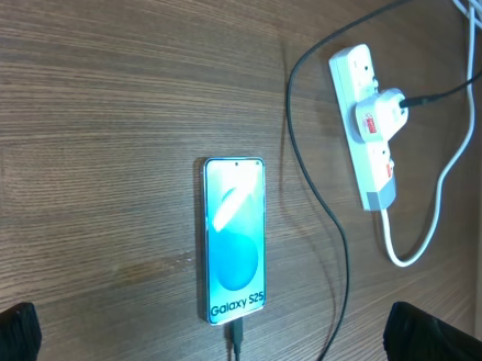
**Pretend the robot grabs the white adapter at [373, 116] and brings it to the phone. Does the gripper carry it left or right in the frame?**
left

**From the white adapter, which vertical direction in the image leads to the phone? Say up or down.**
down

